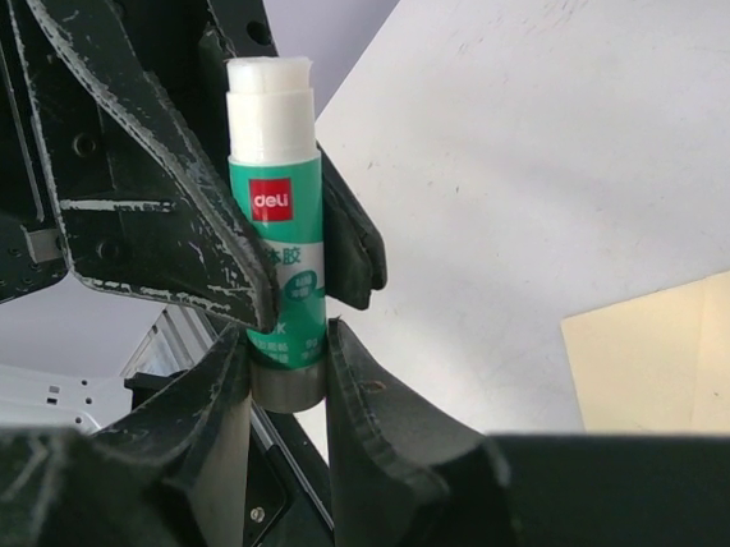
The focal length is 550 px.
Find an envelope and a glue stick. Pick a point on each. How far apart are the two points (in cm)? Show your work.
Envelope: at (679, 372), depth ≈ 33.3 cm
Glue stick: at (269, 100), depth ≈ 10.9 cm
Difference across the image ≈ 25.9 cm
Depth difference = 33.3 - 10.9 = 22.4 cm
Straight-line distance = sqrt(difference across the image^2 + depth difference^2) = sqrt(25.9^2 + 22.4^2) = 34.2 cm
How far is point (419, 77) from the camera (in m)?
0.63
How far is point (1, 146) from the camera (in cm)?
23.6
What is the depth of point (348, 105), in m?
0.72
